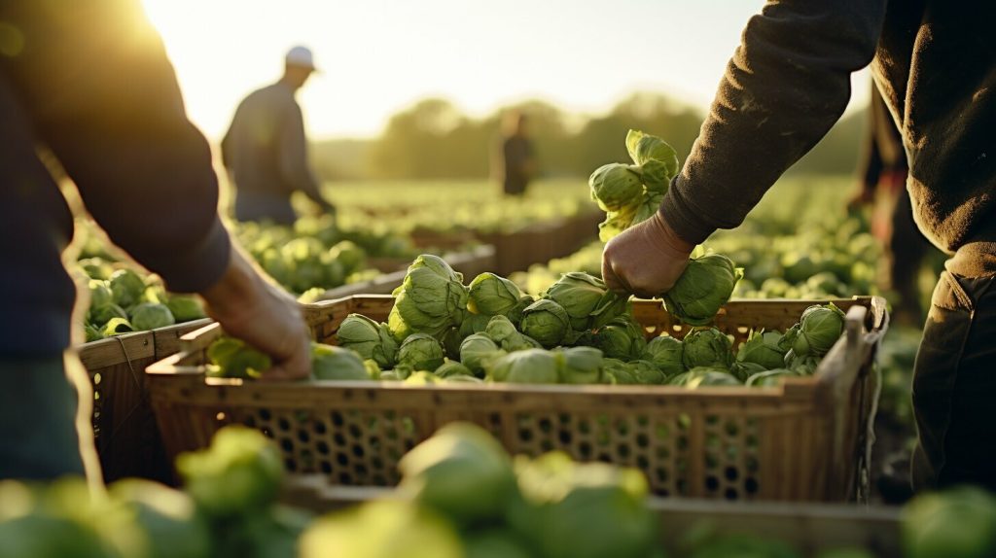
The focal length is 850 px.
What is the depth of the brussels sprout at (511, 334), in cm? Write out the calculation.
Edge pixels: (492, 317), (530, 348)
True size ≈ 14.4 cm
Size in the image = √((530 - 492)² + (348 - 317)²) = 49 px
Depth = focal length · true size / size in the image = 850 · 14.4 / 49 = 249.8 cm
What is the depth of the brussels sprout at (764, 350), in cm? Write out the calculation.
Edge pixels: (737, 350), (787, 350)
True size ≈ 14.7 cm
Size in the image = 787 - 737 = 50 px
Depth = focal length · true size / size in the image = 850 · 14.7 / 50 = 249.9 cm
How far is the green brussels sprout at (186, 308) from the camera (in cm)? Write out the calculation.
Edge pixels: (166, 306), (203, 306)
True size ≈ 15.2 cm
Size in the image = 203 - 166 = 37 px
Depth = focal length · true size / size in the image = 850 · 15.2 / 37 = 349.2 cm
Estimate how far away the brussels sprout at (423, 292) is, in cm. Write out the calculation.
Edge pixels: (427, 254), (428, 334)
True size ≈ 25.1 cm
Size in the image = √((428 - 427)² + (334 - 254)²) = 80 px
Depth = focal length · true size / size in the image = 850 · 25.1 / 80 = 266.7 cm
